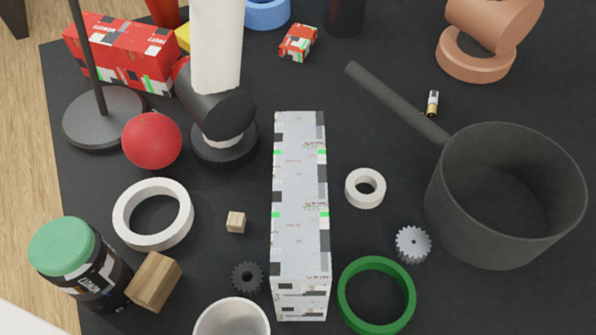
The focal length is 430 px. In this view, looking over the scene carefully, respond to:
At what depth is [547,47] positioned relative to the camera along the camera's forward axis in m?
0.778

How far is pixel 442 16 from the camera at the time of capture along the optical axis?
2.727 ft

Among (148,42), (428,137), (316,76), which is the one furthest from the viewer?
(316,76)

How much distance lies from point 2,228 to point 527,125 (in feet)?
5.403

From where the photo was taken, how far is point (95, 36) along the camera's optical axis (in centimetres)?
67.0

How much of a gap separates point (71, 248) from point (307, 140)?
0.859ft

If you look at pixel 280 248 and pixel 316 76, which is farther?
pixel 316 76

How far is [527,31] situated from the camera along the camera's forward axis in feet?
2.241

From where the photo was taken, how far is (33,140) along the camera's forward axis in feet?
5.635

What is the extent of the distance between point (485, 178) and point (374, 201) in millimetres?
173

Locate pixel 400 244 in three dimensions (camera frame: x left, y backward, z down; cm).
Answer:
(-13.0, -54.3, 9.7)

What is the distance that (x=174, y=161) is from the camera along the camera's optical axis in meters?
0.645

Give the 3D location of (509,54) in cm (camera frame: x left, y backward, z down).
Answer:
(-35.4, -71.7, -18.9)

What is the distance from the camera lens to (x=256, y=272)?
530mm

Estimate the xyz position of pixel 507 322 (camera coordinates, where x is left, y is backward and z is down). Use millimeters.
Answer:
(-250, -510, 184)

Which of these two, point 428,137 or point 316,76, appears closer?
point 428,137

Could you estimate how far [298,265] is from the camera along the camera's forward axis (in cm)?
39.7

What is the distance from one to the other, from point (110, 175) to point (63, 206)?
0.075 metres

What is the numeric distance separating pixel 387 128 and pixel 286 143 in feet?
0.837

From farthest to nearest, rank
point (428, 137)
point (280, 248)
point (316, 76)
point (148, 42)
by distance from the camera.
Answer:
1. point (316, 76)
2. point (148, 42)
3. point (428, 137)
4. point (280, 248)

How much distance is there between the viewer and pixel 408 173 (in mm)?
628

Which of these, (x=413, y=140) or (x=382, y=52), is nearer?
(x=413, y=140)

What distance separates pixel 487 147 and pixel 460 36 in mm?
225
